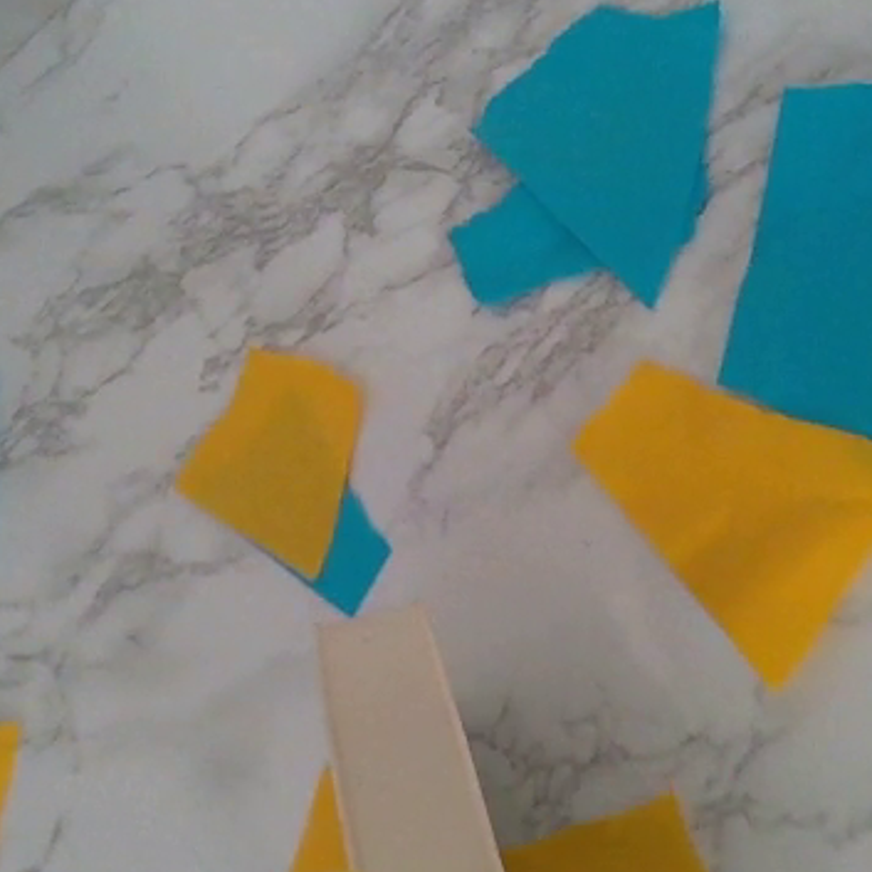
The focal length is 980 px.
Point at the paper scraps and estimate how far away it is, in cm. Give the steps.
Pixel: (749, 507)
Edge pixels: (597, 415), (854, 581)
Size in pixels = sqrt((854 - 597)**2 + (581 - 415)**2) = 306 px
Actual size ~ 7.2 cm
Depth = focal length * actual size / size in pixels = 980 * 7.2 / 306 = 23.1 cm
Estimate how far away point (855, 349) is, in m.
0.213
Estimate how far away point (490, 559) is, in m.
0.246
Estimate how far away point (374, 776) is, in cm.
15.2
